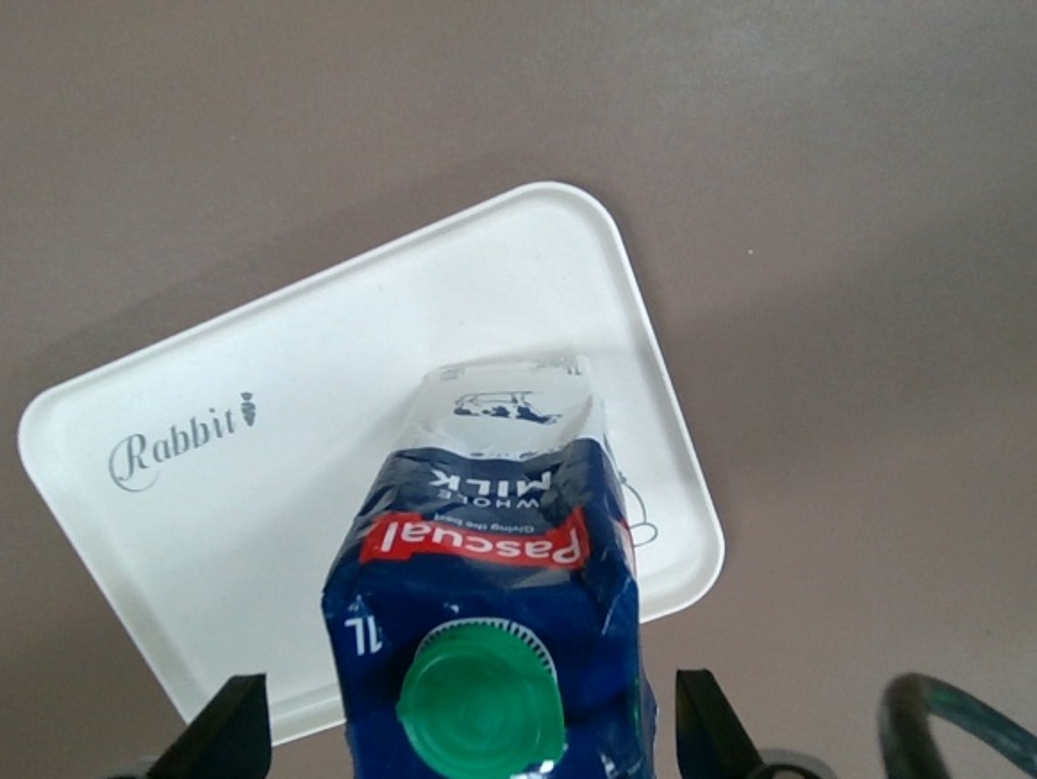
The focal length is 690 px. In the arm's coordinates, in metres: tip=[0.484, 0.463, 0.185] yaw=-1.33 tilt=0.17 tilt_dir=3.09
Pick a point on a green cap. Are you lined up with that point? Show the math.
Green cap: pixel (479, 706)
Spot straight below the gripper: (472, 683)
Offset right in the image: about 0.004 m
Offset up in the image: about 0.012 m, ignoring height (the point only appears below the landing spot because of the viewpoint)
Image right, in the arm's axes = (cos(yaw), sin(yaw)) = (cos(-1.33), sin(-1.33)) = (0.238, -0.971)
Image up, in the arm's axes = (-sin(yaw), cos(yaw)) = (0.971, 0.238)
Move = offset right * image right + offset up * image up = 0.004 * (0.238, -0.971) + 0.012 * (0.971, 0.238) = (0.013, -0.001) m
Target = tip + move = (0.484, 0.463) + (0.013, -0.001) = (0.497, 0.462) m
Length of the move = sqrt(0.013^2 + (-0.001)^2) = 0.013 m
Lined up (within 0.02 m)? 0.013 < 0.02, so yes
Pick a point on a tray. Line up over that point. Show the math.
Tray: pixel (211, 519)
Spot straight below the gripper: (472, 683)
Offset right in the image: about -0.150 m
Offset up in the image: about -0.033 m, ignoring height (the point only appears above the landing spot because of the viewpoint)
Image right, in the arm's axes = (cos(yaw), sin(yaw)) = (cos(-1.33), sin(-1.33)) = (0.238, -0.971)
Image up, in the arm's axes = (-sin(yaw), cos(yaw)) = (0.971, 0.238)
Move = offset right * image right + offset up * image up = -0.150 * (0.238, -0.971) + (-0.033) * (0.971, 0.238) = (-0.068, 0.138) m
Target = tip + move = (0.484, 0.463) + (-0.068, 0.138) = (0.416, 0.601) m
Length of the move = sqrt((-0.068)^2 + 0.138^2) = 0.154 m
Lined up already (within 0.02 m)? 0.154 >= 0.02, so no
